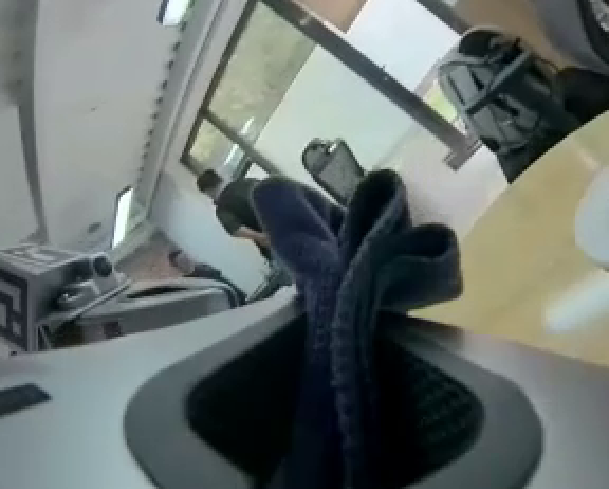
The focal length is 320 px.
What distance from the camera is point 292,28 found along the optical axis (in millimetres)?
2481

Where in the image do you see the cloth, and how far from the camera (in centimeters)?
[349,263], 9.7 centimeters

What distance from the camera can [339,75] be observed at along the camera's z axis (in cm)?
261.5

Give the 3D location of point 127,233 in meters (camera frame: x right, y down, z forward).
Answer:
(-2.680, -0.048, 4.693)

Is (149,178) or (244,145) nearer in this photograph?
(244,145)

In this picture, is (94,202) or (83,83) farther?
(94,202)

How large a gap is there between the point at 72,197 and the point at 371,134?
129.52 inches

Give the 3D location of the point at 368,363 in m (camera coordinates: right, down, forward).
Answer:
(0.019, 0.037, 0.100)

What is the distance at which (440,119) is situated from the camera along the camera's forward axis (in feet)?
8.137

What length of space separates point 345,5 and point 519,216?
2628 millimetres

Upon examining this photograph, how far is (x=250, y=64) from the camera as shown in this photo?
115.12 inches

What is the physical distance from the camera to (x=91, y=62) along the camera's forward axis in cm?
198.9

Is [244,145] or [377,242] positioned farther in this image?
[244,145]

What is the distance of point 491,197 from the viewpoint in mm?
1894

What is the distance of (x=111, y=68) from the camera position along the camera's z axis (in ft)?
7.303

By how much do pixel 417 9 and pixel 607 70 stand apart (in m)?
1.982

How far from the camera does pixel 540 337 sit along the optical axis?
0.288 meters

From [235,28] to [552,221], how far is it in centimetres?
335.0
